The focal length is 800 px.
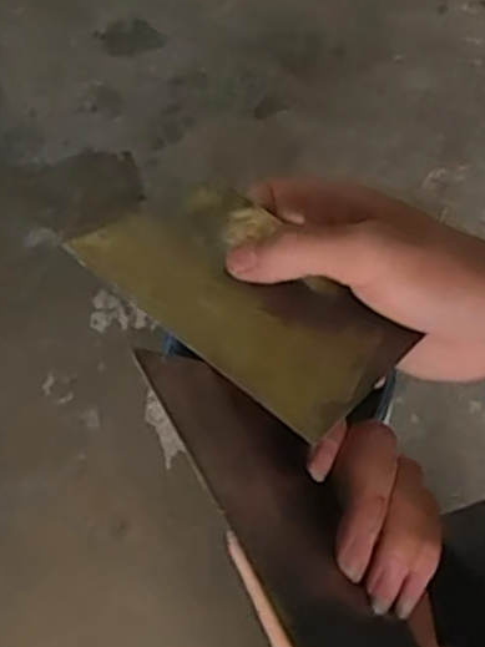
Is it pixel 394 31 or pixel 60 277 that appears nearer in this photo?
pixel 60 277

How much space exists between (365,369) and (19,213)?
133.2 centimetres

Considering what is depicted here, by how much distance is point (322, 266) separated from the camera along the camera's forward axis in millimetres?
302

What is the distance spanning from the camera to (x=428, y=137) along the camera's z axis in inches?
57.76

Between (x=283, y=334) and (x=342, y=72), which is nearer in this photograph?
(x=283, y=334)

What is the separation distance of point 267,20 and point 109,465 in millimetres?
883

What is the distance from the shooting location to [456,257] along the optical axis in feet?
0.962

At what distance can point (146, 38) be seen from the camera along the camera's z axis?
157.5cm

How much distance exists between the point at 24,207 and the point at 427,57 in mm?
817

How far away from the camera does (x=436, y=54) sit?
4.994ft

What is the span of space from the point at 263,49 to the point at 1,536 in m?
0.996

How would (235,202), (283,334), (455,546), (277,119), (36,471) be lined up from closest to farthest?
(283,334) → (235,202) → (455,546) → (36,471) → (277,119)

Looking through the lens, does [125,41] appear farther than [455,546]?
Yes

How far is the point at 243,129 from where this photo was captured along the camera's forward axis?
147.5cm

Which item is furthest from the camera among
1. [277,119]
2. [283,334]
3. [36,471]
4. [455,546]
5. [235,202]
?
[277,119]

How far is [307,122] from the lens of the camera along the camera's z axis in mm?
1484

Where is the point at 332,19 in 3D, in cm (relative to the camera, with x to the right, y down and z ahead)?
(17.4, -58.8, 153.5)

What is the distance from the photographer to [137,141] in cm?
150.1

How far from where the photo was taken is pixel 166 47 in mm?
1563

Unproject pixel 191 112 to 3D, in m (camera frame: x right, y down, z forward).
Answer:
(-0.098, -0.405, 1.537)

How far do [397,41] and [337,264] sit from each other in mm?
1373

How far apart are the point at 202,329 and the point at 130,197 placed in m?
1.242

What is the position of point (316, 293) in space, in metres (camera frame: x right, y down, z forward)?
(0.029, -0.012, 0.320)
